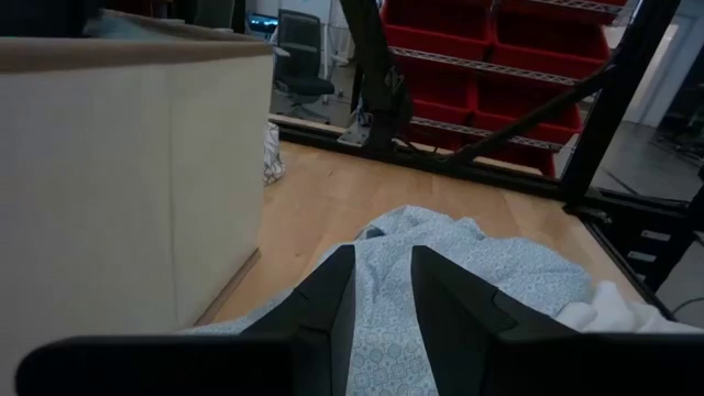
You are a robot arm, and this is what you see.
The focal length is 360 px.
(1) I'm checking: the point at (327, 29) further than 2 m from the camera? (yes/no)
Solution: Yes
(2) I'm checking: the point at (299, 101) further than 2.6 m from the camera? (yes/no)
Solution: Yes
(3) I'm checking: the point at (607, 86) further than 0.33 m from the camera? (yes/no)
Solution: Yes
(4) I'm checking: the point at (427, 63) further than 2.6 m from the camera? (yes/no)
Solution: No
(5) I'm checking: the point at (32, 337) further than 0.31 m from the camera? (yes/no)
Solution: No
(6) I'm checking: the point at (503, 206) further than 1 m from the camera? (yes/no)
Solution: No
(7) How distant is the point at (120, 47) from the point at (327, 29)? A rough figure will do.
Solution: 3.75 m
